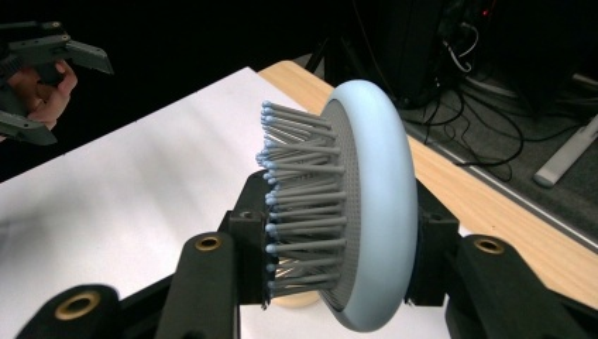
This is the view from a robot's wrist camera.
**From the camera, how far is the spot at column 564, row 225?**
108.8 cm.

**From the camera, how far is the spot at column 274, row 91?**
58.9 cm.

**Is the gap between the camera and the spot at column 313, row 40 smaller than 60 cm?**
No.

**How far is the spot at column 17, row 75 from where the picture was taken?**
31.5 cm.

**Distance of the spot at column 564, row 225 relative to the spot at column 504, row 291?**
139.2 cm.

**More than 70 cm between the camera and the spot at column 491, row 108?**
Yes.

